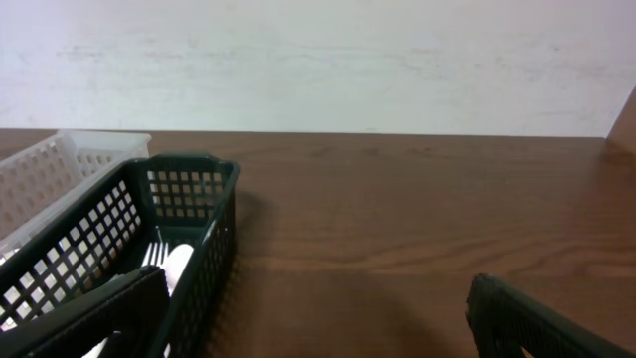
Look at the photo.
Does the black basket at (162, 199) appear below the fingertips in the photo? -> No.
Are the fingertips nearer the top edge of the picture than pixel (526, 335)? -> Yes.
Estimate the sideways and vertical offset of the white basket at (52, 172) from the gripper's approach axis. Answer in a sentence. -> Move the gripper 298 mm left and 73 mm down.
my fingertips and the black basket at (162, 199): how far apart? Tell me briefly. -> Looks like 308 mm.
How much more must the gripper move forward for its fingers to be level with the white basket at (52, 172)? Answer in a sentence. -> I'd say 256 mm.
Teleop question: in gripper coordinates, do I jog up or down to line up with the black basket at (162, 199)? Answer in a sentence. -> Move down.
